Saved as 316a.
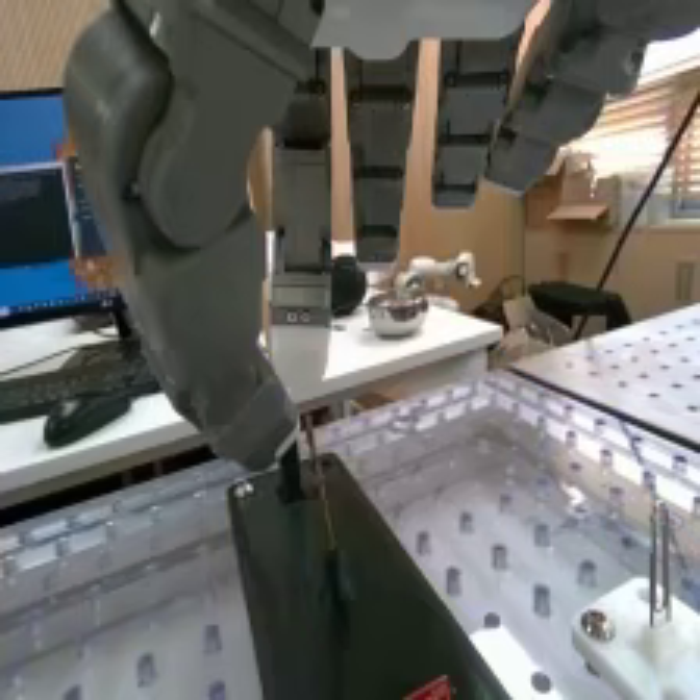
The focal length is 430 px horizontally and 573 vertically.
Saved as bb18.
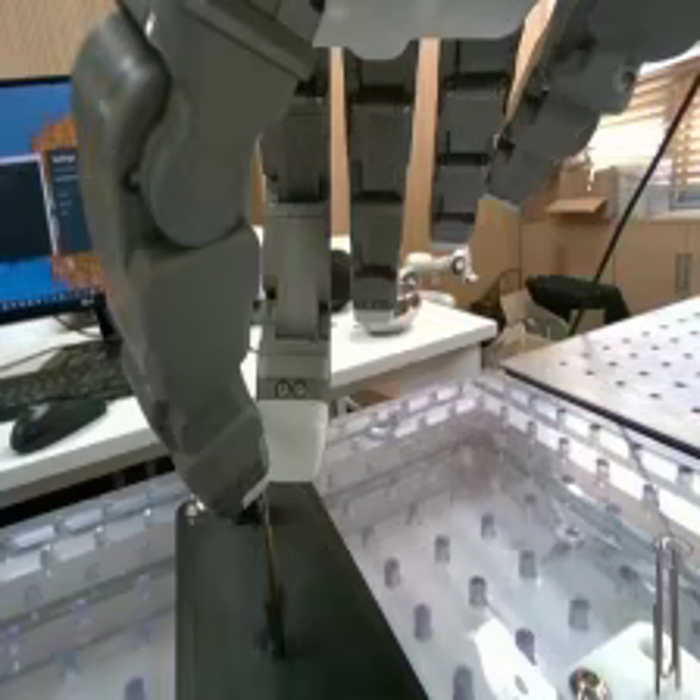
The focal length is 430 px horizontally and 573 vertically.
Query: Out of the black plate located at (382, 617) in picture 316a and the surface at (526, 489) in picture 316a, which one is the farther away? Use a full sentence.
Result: Of the black plate located at (382, 617) in picture 316a and the surface at (526, 489) in picture 316a, the one with the larger depth is the surface at (526, 489) in picture 316a.
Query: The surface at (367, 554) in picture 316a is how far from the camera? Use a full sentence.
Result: The camera's distance to the surface at (367, 554) in picture 316a comes out to 0.19m.
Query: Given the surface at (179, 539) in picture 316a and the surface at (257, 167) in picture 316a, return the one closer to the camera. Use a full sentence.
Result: From the camera's viewpoint, the closer of the surface at (179, 539) in picture 316a and the surface at (257, 167) in picture 316a is the surface at (179, 539) in picture 316a.
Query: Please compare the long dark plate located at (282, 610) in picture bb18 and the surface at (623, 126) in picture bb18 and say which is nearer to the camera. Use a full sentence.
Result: Comparing the long dark plate located at (282, 610) in picture bb18 with the surface at (623, 126) in picture bb18, the nearer to the camera is the long dark plate located at (282, 610) in picture bb18.
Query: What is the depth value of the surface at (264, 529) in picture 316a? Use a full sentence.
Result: The estimated depth of the surface at (264, 529) in picture 316a from the camera is 0.21m.
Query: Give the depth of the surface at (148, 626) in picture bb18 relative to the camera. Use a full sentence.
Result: Measured from the camera, the surface at (148, 626) in picture bb18 is 0.17m away.
